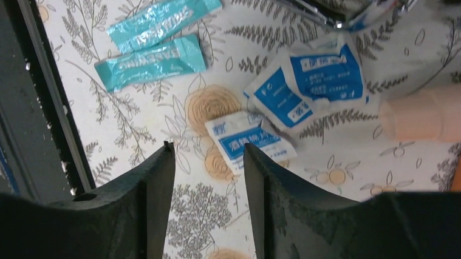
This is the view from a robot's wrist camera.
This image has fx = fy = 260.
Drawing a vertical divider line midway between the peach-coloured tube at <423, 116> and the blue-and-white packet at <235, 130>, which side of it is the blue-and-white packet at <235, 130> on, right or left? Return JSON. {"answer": "left"}
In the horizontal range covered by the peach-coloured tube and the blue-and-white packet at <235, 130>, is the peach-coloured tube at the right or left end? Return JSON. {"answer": "right"}
